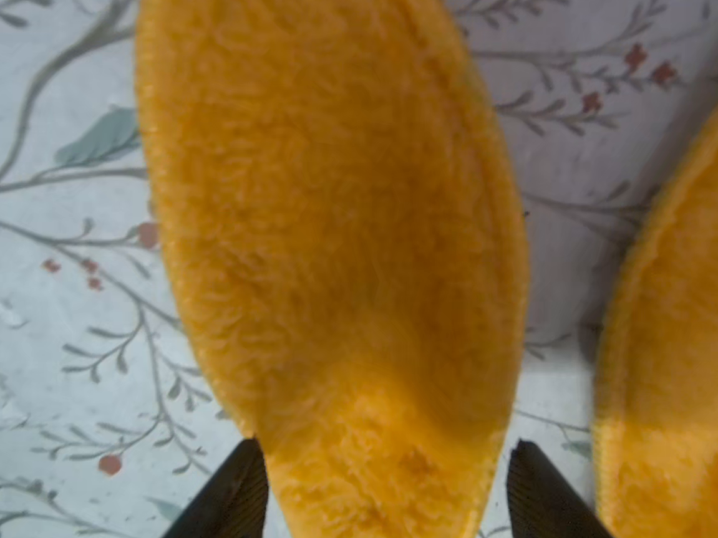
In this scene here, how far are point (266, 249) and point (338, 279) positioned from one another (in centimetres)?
1.7

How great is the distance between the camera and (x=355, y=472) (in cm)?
11.2

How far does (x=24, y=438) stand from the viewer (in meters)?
0.15

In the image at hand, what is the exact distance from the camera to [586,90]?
0.247ft

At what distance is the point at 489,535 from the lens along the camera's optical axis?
0.505 feet

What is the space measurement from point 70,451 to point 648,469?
173 mm

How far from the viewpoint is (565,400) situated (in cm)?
11.8

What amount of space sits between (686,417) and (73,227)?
151mm

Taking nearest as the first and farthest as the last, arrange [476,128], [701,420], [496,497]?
[476,128] < [701,420] < [496,497]

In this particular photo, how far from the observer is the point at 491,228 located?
83 millimetres

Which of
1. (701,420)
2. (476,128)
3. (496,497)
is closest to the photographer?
(476,128)

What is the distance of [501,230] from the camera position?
83 mm

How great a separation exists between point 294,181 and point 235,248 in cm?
2.0

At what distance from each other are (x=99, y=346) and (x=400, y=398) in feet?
0.28

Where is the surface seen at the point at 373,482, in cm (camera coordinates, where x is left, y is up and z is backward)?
(-0.4, -5.1, -11.3)

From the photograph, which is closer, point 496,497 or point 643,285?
point 643,285

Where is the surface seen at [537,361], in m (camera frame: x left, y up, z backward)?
(-0.048, -0.023, -0.112)

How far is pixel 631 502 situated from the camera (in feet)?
0.37

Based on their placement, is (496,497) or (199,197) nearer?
(199,197)

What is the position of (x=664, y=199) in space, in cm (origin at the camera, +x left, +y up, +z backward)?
(-6.0, 1.3, -7.8)

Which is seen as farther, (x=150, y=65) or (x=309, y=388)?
(x=309, y=388)

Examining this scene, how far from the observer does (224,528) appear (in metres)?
0.08

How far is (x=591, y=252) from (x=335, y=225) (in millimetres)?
59
